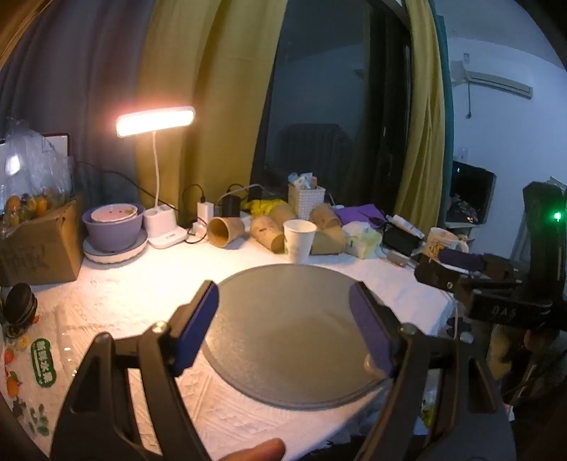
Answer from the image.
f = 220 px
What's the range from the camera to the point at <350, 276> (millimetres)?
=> 440 millimetres
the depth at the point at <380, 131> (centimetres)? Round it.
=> 108 centimetres
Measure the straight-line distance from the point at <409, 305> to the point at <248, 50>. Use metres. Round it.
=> 0.71 metres
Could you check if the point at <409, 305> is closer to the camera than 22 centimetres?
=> No
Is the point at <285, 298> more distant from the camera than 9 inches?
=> Yes
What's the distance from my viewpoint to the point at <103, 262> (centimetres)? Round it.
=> 33 centimetres
